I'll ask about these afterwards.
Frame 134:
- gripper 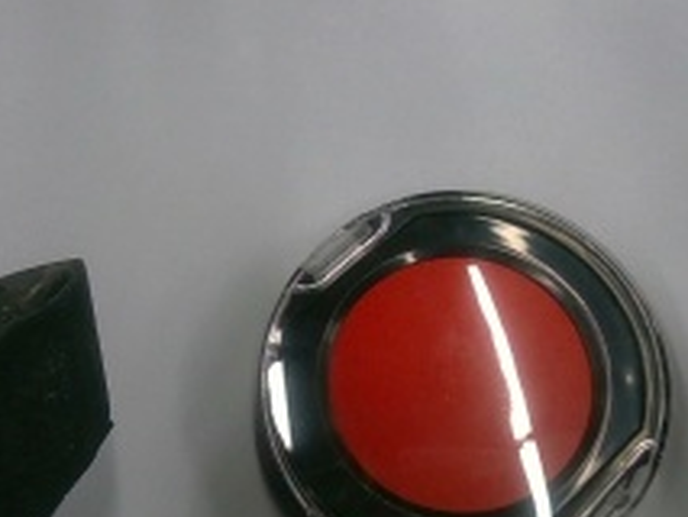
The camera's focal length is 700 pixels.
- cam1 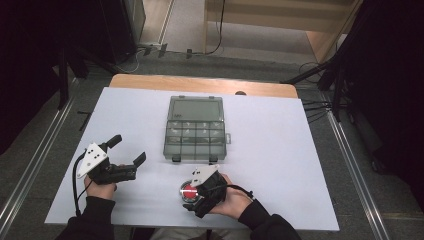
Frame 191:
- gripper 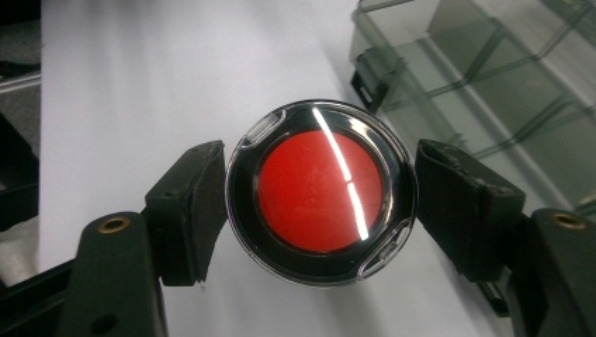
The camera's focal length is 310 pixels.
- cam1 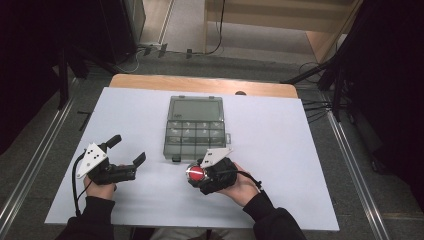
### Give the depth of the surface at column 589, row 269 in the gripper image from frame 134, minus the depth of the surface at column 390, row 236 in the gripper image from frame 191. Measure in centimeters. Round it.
3

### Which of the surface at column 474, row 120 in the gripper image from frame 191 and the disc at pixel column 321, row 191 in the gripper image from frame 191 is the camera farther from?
surface at column 474, row 120 in the gripper image from frame 191

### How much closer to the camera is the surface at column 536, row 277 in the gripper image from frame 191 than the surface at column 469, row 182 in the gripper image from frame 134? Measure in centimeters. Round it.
7

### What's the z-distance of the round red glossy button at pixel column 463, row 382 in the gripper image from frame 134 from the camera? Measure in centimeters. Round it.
11

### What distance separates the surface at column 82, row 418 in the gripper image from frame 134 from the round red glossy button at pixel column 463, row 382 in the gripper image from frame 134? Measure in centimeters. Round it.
5

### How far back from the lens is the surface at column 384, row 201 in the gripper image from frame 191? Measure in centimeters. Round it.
9

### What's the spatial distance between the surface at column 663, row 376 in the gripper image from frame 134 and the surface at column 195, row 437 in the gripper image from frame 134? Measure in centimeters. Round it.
7

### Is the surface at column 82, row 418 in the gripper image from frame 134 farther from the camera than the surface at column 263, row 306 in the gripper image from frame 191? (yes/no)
No.

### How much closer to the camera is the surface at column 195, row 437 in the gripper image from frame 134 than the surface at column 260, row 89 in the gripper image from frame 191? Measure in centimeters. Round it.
8

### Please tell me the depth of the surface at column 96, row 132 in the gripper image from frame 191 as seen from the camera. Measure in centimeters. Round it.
18

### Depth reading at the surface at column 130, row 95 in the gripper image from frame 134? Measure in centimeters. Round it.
14

